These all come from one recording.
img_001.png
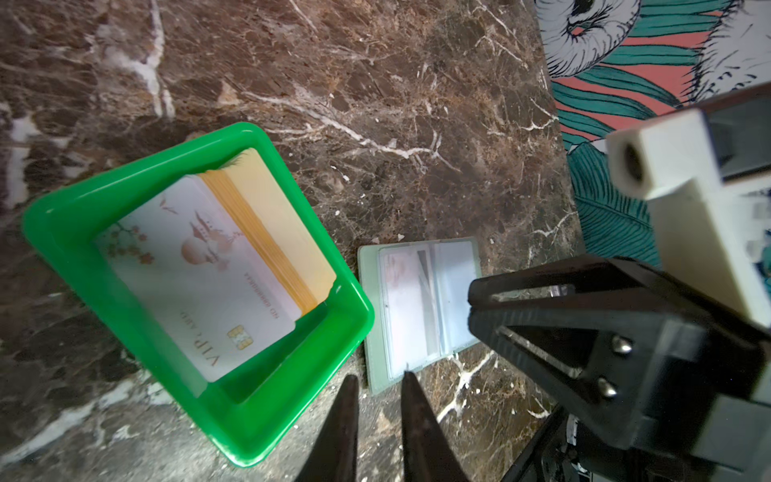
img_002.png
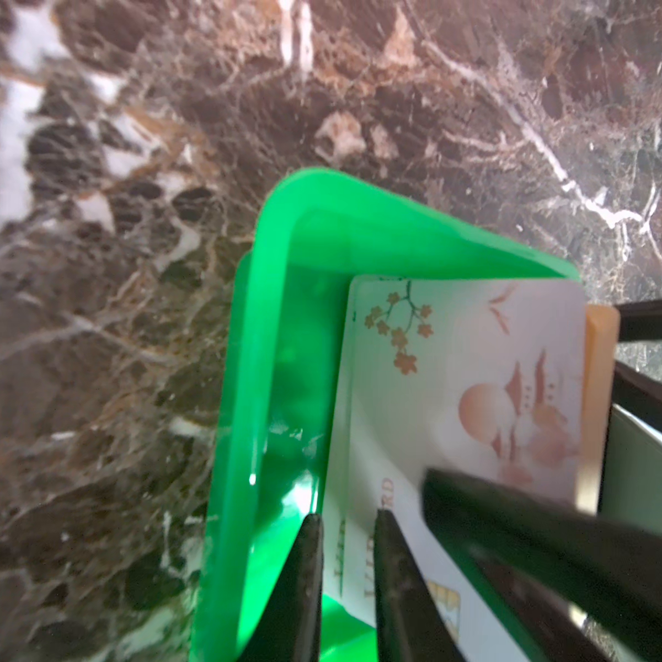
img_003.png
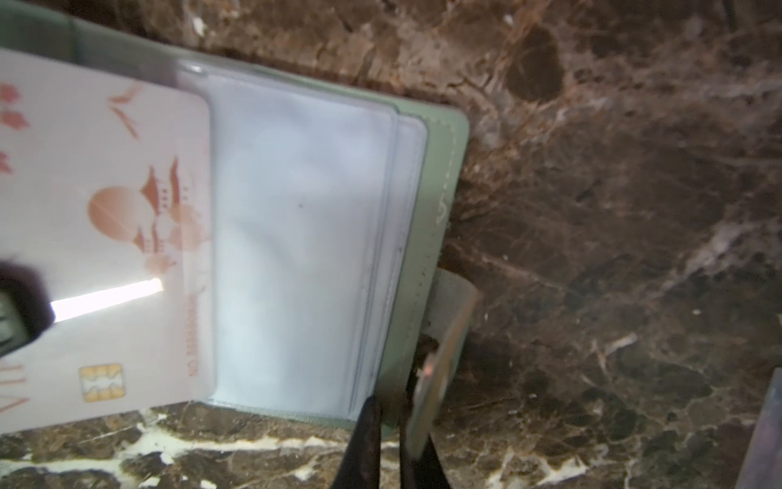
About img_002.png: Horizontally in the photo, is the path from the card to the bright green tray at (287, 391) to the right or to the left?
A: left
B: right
A

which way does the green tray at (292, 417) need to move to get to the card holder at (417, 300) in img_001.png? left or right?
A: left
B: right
B

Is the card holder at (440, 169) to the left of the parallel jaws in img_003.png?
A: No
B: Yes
A

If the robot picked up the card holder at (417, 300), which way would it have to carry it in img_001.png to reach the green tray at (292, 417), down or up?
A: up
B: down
B

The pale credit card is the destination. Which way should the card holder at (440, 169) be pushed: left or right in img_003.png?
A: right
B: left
B

